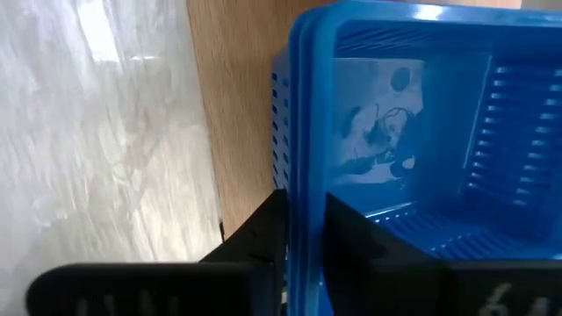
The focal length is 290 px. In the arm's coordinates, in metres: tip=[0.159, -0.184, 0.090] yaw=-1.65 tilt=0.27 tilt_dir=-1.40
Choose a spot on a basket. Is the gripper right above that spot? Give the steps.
Basket: at (404, 189)
Where the gripper would land: (256, 143)
Gap right in the picture ≈ 0.115 m
Gap up in the picture ≈ -0.040 m
Picture right, in the arm's axes = (cos(yaw), sin(yaw)) = (cos(-1.65), sin(-1.65)) = (-0.079, -0.997)
Picture up, in the arm's axes = (-sin(yaw), cos(yaw)) = (0.997, -0.079)
Move = gap right · picture right + gap up · picture up = 0.115 · (-0.079, -0.997) + (-0.040) · (0.997, -0.079) = (-0.049, -0.111) m
Goal = tip + move = (0.159, -0.184) + (-0.049, -0.111) = (0.110, -0.295) m
Length of the move = √((-0.049)² + (-0.111)²) = 0.121 m
Lined up (within 0.02 m)? 0.121 ≥ 0.02, so no
